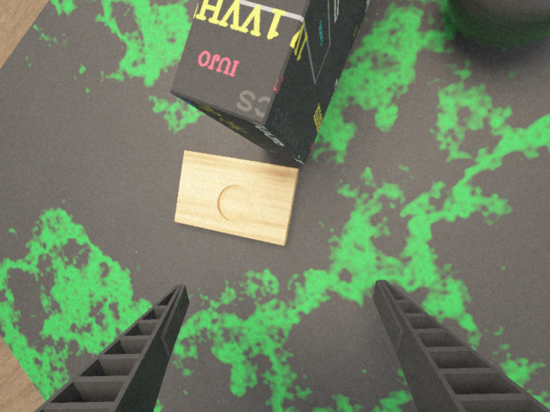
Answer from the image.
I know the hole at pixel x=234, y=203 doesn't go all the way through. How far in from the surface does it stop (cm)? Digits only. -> 0.4
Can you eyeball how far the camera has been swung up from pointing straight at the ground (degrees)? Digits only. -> 13
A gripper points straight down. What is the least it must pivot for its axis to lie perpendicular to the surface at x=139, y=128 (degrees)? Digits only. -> 0
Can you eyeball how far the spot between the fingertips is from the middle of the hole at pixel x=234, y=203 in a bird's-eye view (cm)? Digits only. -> 6.2
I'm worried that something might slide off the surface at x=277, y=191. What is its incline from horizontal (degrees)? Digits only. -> 0
